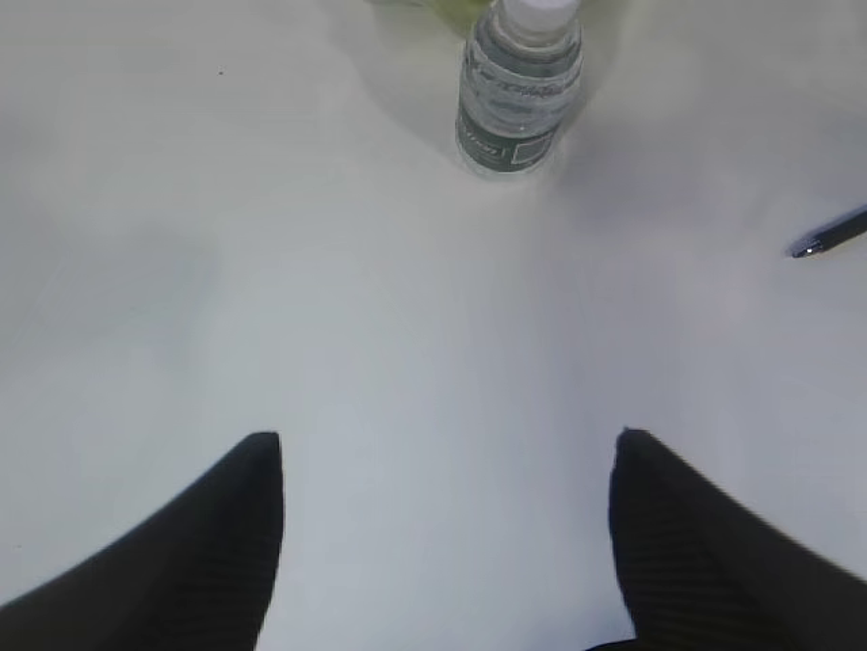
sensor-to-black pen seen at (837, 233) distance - 417 mm
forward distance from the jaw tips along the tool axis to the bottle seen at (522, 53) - 210 mm
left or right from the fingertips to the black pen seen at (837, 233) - right
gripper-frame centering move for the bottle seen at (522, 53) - 34 mm to the right and 70 mm up
